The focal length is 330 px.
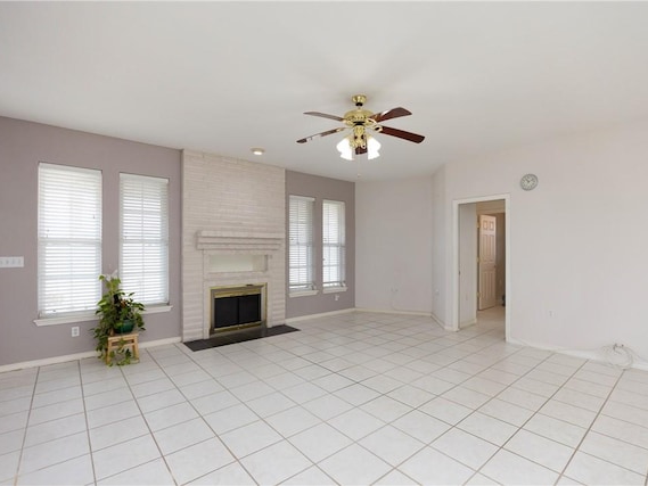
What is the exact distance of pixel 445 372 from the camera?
3.57 m

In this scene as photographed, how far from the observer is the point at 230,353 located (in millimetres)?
4380

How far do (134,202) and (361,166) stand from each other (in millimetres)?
3545

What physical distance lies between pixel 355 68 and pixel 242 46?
87cm

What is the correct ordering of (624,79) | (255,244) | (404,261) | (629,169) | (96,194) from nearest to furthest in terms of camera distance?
1. (624,79)
2. (629,169)
3. (96,194)
4. (255,244)
5. (404,261)

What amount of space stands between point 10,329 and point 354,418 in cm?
391

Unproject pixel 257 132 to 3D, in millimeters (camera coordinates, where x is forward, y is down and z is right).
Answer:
(4158, -1376, -814)

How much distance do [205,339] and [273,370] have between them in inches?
68.8

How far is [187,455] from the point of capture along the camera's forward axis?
7.32 feet

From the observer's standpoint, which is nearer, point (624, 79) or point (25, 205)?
point (624, 79)

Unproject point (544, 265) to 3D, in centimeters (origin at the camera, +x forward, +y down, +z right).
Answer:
(429, 31, 297)

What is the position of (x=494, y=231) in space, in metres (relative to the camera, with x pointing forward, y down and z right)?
(7.66, -0.27, 4.07)

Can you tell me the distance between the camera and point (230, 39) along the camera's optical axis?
7.56 ft

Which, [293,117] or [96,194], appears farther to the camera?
[96,194]

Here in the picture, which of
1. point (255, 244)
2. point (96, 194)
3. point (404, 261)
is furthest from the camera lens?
point (404, 261)

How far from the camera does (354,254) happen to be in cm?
723

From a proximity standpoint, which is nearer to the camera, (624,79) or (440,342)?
(624,79)

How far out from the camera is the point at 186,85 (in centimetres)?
299

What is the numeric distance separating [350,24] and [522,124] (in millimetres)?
2645

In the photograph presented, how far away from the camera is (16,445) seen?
7.88 ft

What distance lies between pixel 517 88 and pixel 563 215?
7.00 ft

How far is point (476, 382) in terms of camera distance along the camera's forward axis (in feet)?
10.7

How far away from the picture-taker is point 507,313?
469 cm
